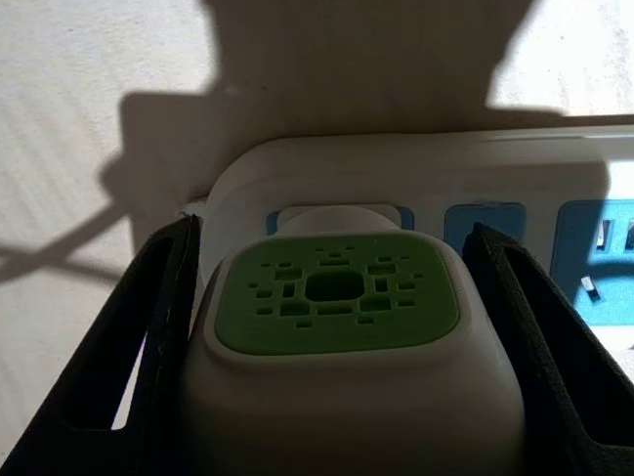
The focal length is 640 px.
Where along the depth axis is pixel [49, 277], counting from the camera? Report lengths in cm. 19.0 cm.
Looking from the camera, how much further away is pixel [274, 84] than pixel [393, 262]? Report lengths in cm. 5.9 cm.
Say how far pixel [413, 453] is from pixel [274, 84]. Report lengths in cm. 10.9 cm.
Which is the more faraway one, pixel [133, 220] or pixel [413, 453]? Pixel [133, 220].
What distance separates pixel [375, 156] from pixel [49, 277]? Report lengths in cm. 10.6 cm.
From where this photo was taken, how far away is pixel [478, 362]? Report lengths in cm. 8.8 cm.
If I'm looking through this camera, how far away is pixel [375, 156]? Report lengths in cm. 16.7 cm.
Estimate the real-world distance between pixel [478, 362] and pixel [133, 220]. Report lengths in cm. 12.2 cm.
